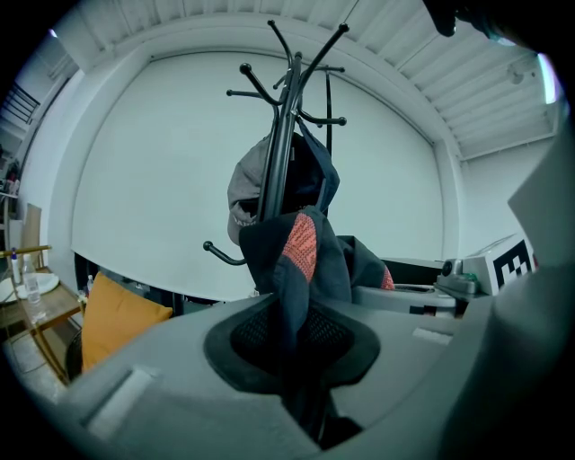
(1) Point to any cloth, then give the depth in mm.
Solution: (301,261), 93 millimeters
(2) Determine whether the spot at (258,212) or the spot at (167,237) is closer to the camera.
Solution: The spot at (258,212)
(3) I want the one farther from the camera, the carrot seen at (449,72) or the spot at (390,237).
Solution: I can't answer that: there isn't a carrot in the photo.
